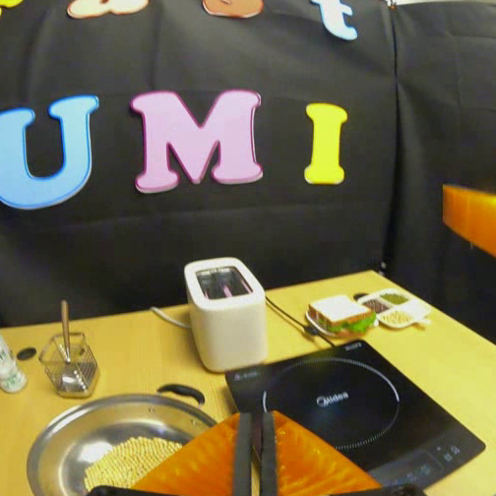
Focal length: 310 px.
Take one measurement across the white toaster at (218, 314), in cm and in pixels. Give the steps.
True span ≈ 12.2 cm
Opposite edges: (190, 318), (264, 309)
Span in pixels = √((264 − 190)² + (318 − 309)²) = 75 px
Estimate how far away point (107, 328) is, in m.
0.712
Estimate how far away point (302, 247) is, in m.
0.969
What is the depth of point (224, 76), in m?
0.697
